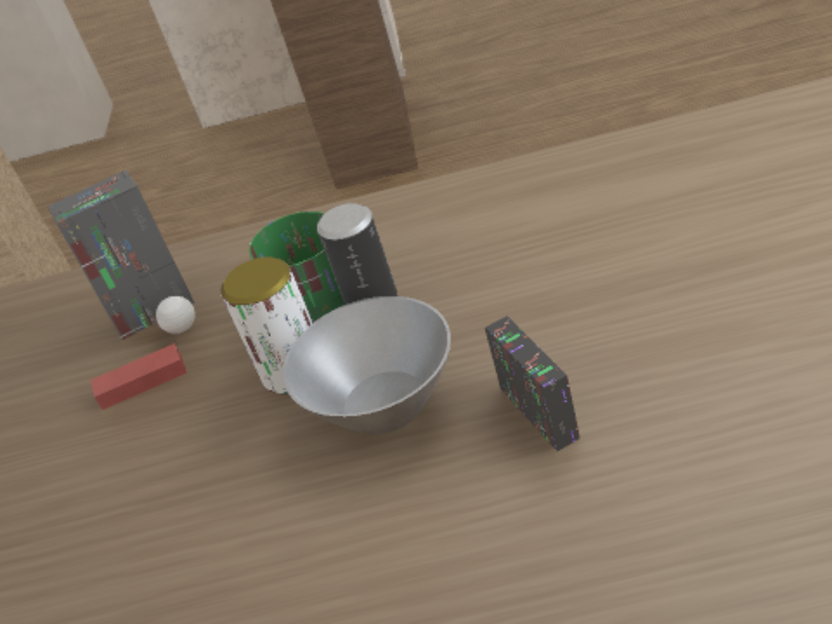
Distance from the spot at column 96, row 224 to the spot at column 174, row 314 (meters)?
0.119 metres
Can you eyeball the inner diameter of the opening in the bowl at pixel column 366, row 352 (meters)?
0.148 metres
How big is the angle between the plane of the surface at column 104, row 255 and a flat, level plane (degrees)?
90 degrees
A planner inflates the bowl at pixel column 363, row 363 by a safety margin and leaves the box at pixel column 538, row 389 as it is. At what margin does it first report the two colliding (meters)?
0.032 metres
